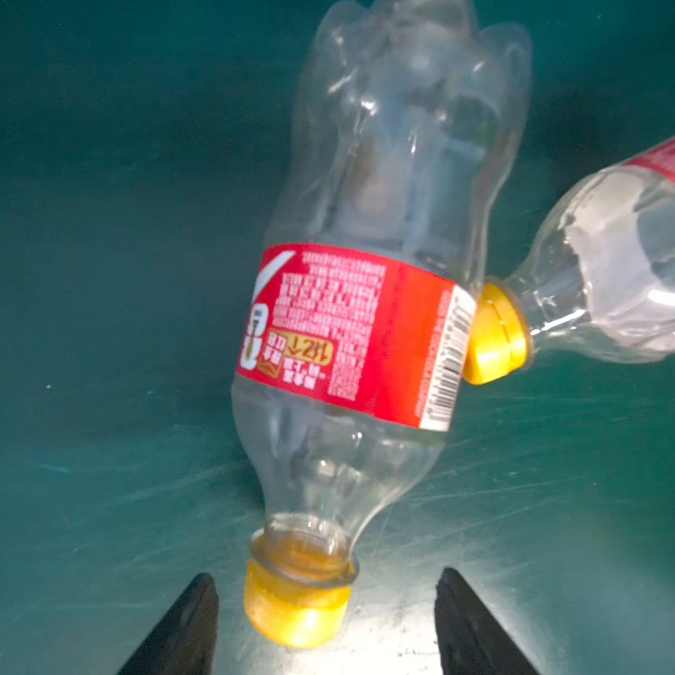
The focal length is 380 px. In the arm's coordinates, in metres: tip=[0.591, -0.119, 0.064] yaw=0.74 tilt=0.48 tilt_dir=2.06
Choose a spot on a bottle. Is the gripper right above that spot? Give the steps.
Bottle: at (374, 395)
Where the gripper would land: (322, 575)
Error right in the picture: about 0.011 m
Error up in the picture: about 0.043 m
Picture right, in the arm's axes = (cos(yaw), sin(yaw)) = (cos(0.74), sin(0.74)) = (0.738, 0.674)
Picture up, in the arm's axes = (-sin(yaw), cos(yaw)) = (-0.674, 0.738)
Move = error right * picture right + error up * picture up = 0.011 * (0.738, 0.674) + 0.043 * (-0.674, 0.738) = (-0.021, 0.039) m
Target = tip + move = (0.591, -0.119) + (-0.021, 0.039) = (0.570, -0.080) m
Length of the move = sqrt((-0.021)^2 + 0.039^2) = 0.044 m
Lined up (within 0.02 m)? 0.044 >= 0.02, so no
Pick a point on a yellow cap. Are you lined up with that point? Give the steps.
Yellow cap: at (498, 352)
Where the gripper would land: (322, 575)
Error right in the picture: about 0.059 m
Error up in the picture: about 0.052 m
Picture right, in the arm's axes = (cos(yaw), sin(yaw)) = (cos(0.74), sin(0.74)) = (0.738, 0.674)
Picture up, in the arm's axes = (-sin(yaw), cos(yaw)) = (-0.674, 0.738)
Move = error right * picture right + error up * picture up = 0.059 * (0.738, 0.674) + 0.052 * (-0.674, 0.738) = (0.008, 0.078) m
Target = tip + move = (0.591, -0.119) + (0.008, 0.078) = (0.599, -0.041) m
Length of the move = sqrt(0.008^2 + 0.078^2) = 0.078 m
Lined up (within 0.02 m)? 0.078 >= 0.02, so no
